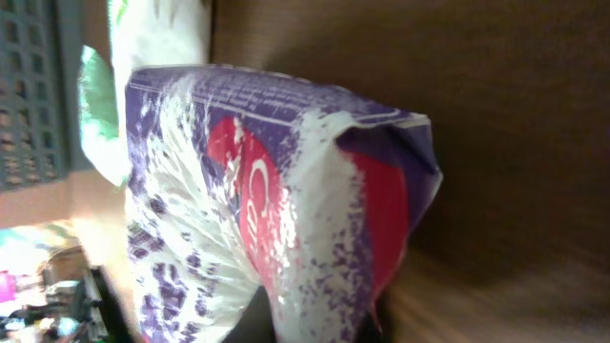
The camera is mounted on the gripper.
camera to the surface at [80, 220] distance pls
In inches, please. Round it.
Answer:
27 inches.
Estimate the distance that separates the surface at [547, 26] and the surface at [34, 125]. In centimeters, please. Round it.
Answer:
58 centimeters.
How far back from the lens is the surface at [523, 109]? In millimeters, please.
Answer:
79 millimeters.
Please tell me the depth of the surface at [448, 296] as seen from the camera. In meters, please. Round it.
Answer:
0.10 meters.
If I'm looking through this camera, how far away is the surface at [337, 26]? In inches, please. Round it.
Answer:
5 inches.
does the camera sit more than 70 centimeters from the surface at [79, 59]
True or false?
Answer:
False.
